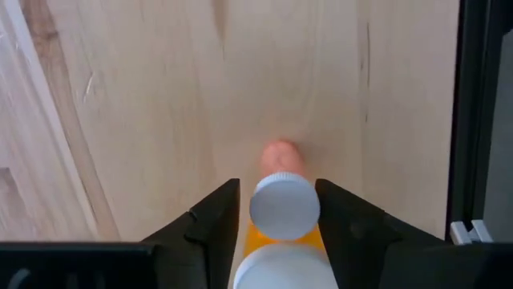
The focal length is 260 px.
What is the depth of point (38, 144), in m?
0.163
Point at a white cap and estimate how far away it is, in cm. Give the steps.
Location: (284, 205)
Edges: (250, 205), (319, 205)
Span in pixels = 319 − 250 = 69 px
True span ≈ 2.6 cm
Depth = focal length × true span / span in pixels = 260 × 2.6 / 69 = 9.8 cm
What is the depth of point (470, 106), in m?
0.151
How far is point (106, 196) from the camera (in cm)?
17.3
